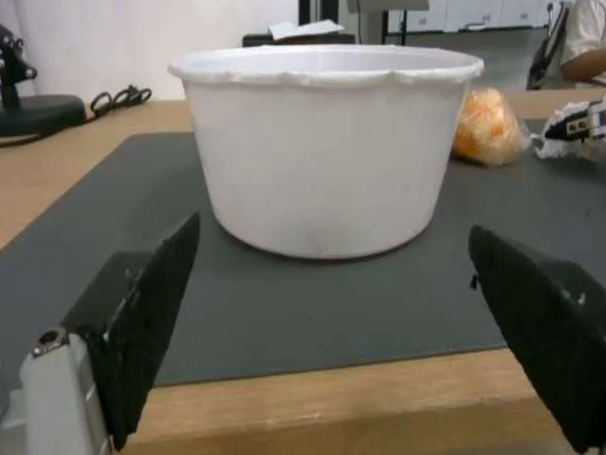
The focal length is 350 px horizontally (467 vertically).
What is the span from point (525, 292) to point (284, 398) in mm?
103

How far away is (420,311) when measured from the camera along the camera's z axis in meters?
0.20

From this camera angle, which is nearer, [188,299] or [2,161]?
[188,299]

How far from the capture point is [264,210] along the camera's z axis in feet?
0.74

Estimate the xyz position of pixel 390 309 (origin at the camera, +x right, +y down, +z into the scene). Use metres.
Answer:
(0.051, 0.036, 0.205)

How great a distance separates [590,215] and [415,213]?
0.17 metres

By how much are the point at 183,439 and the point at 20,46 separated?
61.6 cm

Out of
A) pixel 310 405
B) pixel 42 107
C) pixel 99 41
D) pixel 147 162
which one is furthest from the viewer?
pixel 99 41

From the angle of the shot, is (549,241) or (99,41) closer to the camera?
(549,241)

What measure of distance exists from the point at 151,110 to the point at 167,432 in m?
0.59

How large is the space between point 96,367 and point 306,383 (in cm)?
10.5

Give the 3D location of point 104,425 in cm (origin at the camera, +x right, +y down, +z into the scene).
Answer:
(-4.5, 3.4, 7.8)

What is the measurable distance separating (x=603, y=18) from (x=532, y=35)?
1.33 meters

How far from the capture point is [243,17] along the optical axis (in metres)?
0.75

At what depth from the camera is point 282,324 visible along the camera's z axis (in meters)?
0.20

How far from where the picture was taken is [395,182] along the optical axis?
0.724 feet

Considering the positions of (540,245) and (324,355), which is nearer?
(324,355)

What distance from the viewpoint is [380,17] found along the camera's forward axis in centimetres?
255.4

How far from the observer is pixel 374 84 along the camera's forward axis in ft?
0.60

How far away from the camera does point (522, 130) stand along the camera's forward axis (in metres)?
0.39

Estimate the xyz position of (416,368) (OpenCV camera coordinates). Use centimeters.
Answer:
(5.6, 5.2, 17.1)

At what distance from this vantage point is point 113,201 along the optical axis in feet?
1.07

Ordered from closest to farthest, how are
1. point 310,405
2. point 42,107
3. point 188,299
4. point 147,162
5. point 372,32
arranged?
point 310,405
point 188,299
point 147,162
point 42,107
point 372,32
